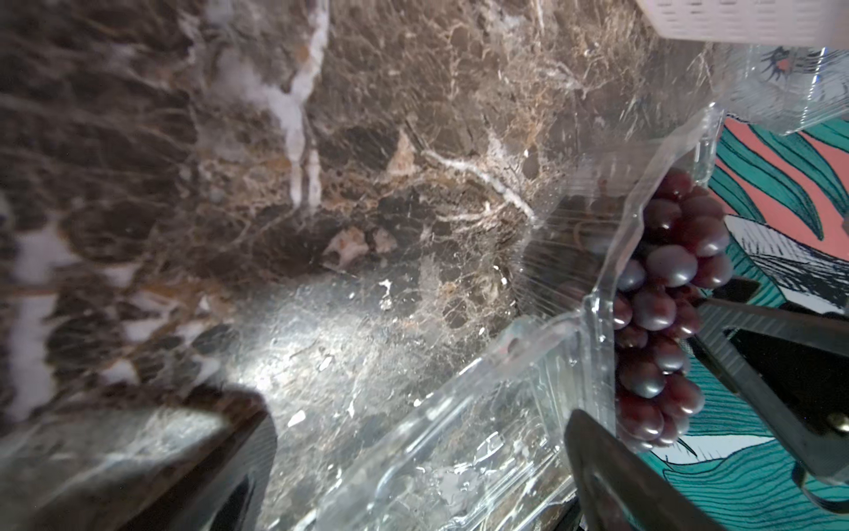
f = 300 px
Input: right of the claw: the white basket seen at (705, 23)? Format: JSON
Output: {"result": true}
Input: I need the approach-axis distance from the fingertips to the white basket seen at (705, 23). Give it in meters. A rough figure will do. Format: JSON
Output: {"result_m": 0.15}
